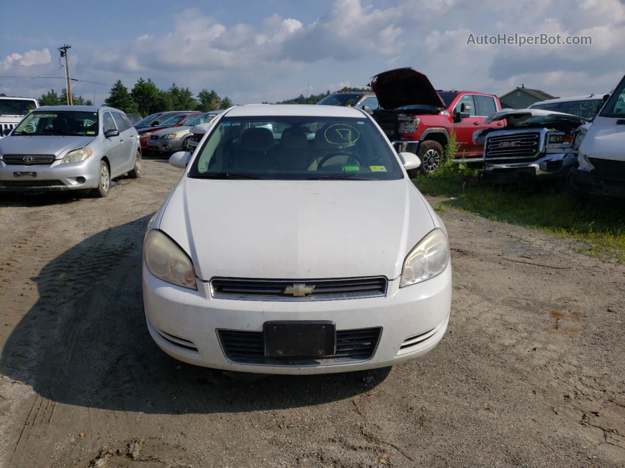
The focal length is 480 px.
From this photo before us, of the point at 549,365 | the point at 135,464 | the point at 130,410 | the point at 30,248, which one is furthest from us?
the point at 30,248

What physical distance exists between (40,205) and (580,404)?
26.0 ft

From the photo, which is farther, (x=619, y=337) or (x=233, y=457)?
(x=619, y=337)

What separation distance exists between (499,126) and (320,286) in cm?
910

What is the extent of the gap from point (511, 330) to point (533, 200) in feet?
16.1

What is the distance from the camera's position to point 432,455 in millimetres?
2273

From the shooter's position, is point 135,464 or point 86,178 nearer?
point 135,464

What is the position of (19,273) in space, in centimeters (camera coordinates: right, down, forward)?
(-285, 38, 464)

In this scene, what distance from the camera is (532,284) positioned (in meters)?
4.48

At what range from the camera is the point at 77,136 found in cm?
845

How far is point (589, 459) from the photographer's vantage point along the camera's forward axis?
2248 mm

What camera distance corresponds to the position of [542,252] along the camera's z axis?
5488mm

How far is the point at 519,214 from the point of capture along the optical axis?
7.21 meters

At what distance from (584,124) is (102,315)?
7298mm

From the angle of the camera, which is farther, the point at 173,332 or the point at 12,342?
the point at 12,342

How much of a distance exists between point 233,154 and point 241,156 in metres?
0.08

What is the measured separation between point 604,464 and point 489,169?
22.7ft

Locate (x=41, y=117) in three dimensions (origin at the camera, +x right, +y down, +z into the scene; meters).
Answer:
(-4.91, -2.11, 8.66)

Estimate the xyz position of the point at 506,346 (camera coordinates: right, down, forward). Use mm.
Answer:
(1349, 786, 3316)

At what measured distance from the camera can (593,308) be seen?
3.95 metres

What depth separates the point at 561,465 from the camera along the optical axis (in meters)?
2.21

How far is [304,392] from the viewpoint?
277 centimetres

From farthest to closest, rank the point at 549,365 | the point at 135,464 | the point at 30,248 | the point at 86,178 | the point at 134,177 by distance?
the point at 134,177, the point at 86,178, the point at 30,248, the point at 549,365, the point at 135,464
